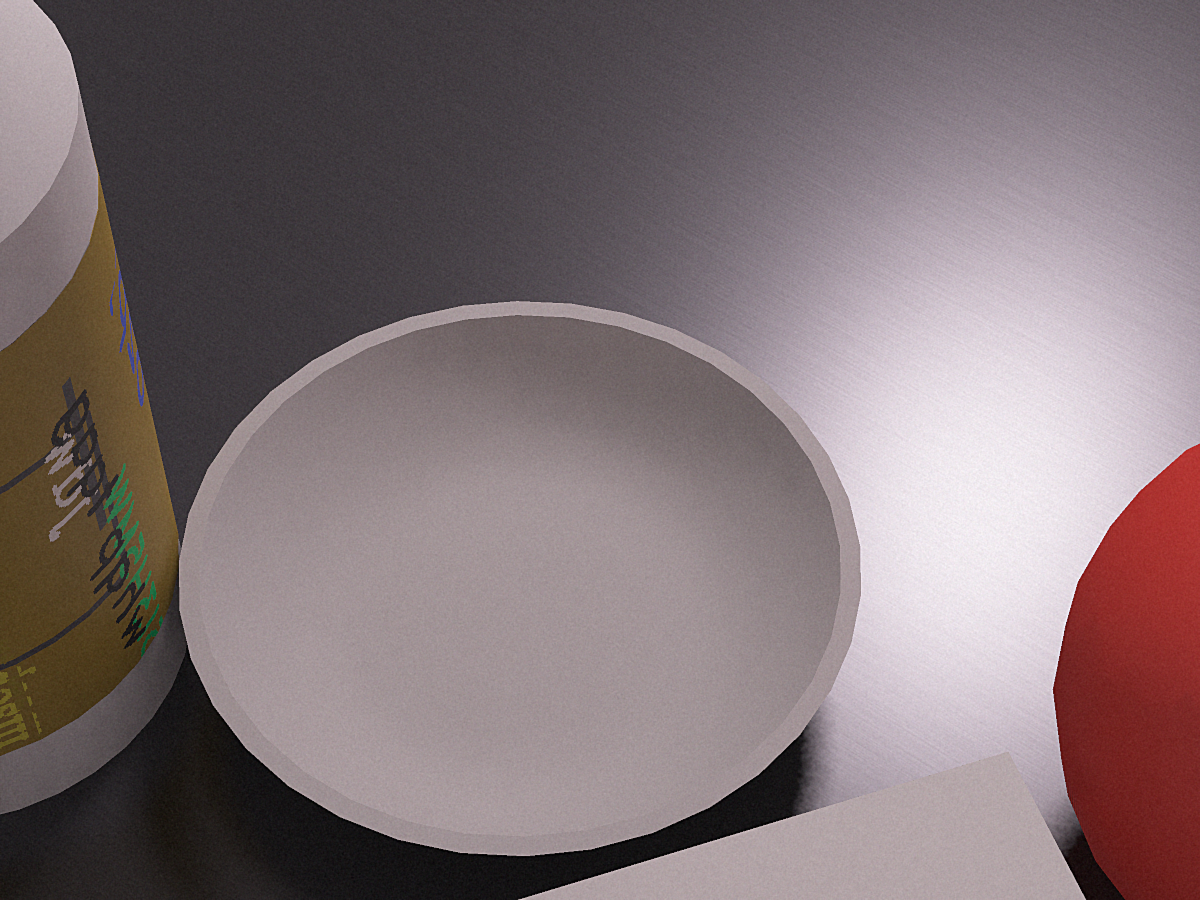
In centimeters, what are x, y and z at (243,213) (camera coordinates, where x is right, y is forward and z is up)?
(-6.3, 42.0, 4.2)

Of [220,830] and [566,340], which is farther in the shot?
[566,340]

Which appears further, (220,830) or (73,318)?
(220,830)

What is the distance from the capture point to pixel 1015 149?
0.431 m

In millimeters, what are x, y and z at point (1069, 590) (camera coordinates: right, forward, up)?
(74, 370, -22)

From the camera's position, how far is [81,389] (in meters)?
0.298

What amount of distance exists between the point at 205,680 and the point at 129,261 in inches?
4.16

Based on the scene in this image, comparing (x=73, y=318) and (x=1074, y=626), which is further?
(x=1074, y=626)

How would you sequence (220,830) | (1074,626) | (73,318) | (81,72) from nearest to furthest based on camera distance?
1. (73,318)
2. (1074,626)
3. (220,830)
4. (81,72)

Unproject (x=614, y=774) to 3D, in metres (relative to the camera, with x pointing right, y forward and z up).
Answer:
(0.002, 0.342, -0.047)

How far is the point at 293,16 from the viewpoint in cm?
45.2

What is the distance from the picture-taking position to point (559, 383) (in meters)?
0.380

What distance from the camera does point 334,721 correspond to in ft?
1.134

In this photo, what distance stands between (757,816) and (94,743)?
9.7 centimetres

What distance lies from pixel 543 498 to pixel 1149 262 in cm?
11.9

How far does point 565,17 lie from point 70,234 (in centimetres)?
18.8

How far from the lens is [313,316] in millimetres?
404

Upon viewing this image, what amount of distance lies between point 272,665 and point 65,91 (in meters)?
0.100

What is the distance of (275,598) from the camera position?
35.6 centimetres

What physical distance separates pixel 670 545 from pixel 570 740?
3.9cm

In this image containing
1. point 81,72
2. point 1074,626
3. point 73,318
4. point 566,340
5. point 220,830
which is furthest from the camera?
point 81,72

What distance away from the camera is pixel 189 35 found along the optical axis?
0.449 metres

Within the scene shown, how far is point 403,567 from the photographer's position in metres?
0.366
